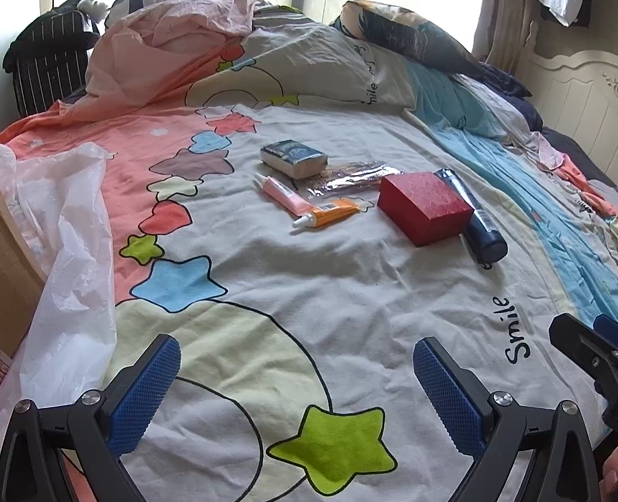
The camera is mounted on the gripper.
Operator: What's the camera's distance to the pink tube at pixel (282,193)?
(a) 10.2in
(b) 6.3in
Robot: (a) 10.2in
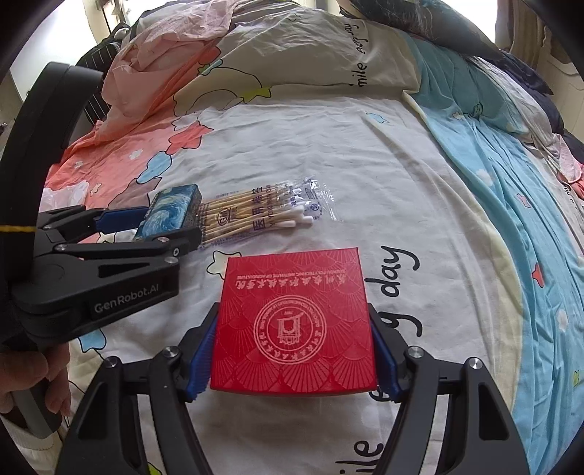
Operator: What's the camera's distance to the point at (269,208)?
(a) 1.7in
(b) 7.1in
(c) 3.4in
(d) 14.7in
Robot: (b) 7.1in
